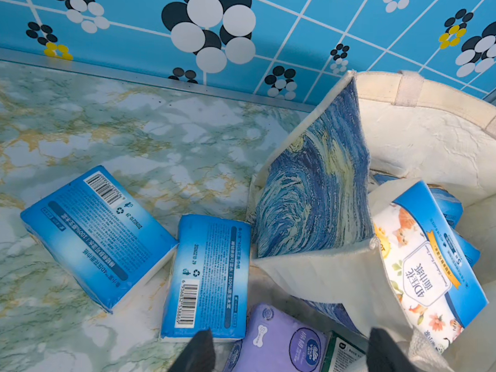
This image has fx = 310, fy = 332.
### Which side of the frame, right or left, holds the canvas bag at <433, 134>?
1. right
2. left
1

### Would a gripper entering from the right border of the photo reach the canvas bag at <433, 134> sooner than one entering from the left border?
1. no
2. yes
2

